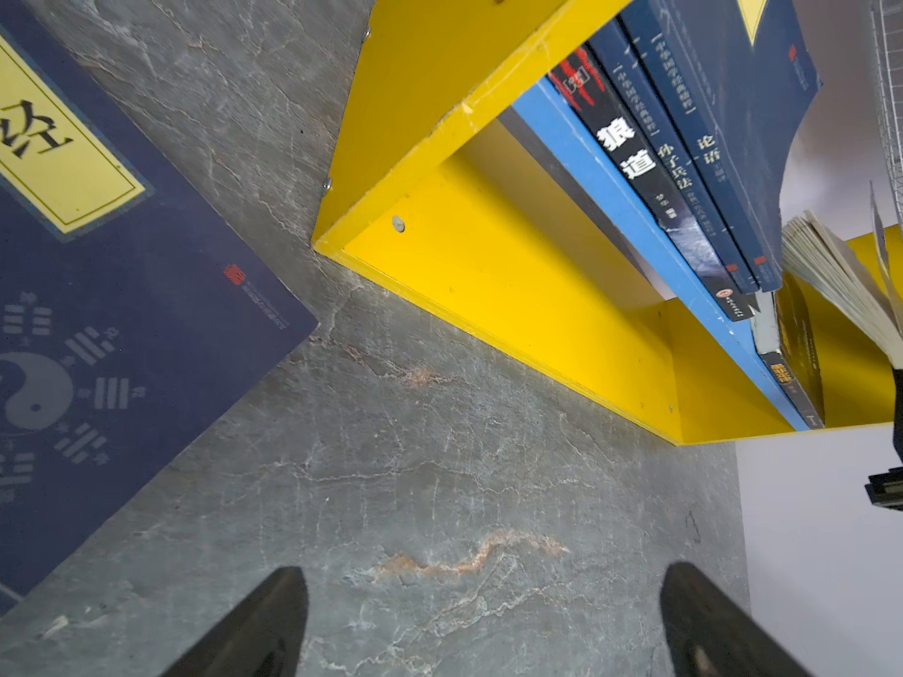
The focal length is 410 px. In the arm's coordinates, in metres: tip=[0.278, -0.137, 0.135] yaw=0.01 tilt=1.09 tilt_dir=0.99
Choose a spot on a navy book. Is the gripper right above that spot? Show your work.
Navy book: at (90, 316)
Where the gripper would land: (258, 564)
Error right in the picture ~ -0.073 m
Error up in the picture ~ 0.079 m
Picture right, in the arm's axes = (cos(yaw), sin(yaw)) = (cos(0.01), sin(0.01)) = (1.000, 0.010)
Picture up, in the arm's axes = (-sin(yaw), cos(yaw)) = (-0.010, 1.000)
Move = error right * picture right + error up * picture up = -0.073 * (1.000, 0.010) + 0.079 * (-0.010, 1.000) = (-0.074, 0.078) m
Target = tip + move = (0.278, -0.137) + (-0.074, 0.078) = (0.204, -0.059) m
Length of the move = sqrt((-0.074)**2 + 0.078**2) = 0.108 m
Lined up (within 0.02 m)? 0.108 >= 0.02, so no
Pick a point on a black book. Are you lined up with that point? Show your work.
Black book: at (580, 79)
Where the gripper would land: (258, 564)
Error right in the picture ~ 0.018 m
Error up in the picture ~ 0.145 m
Picture right, in the arm's axes = (cos(yaw), sin(yaw)) = (cos(0.01), sin(0.01)) = (1.000, 0.010)
Picture up, in the arm's axes = (-sin(yaw), cos(yaw)) = (-0.010, 1.000)
Move = error right * picture right + error up * picture up = 0.018 * (1.000, 0.010) + 0.145 * (-0.010, 1.000) = (0.017, 0.145) m
Target = tip + move = (0.278, -0.137) + (0.017, 0.145) = (0.295, 0.008) m
Length of the move = sqrt(0.017**2 + 0.145**2) = 0.146 m
Lined up (within 0.02 m)? 0.146 >= 0.02, so no
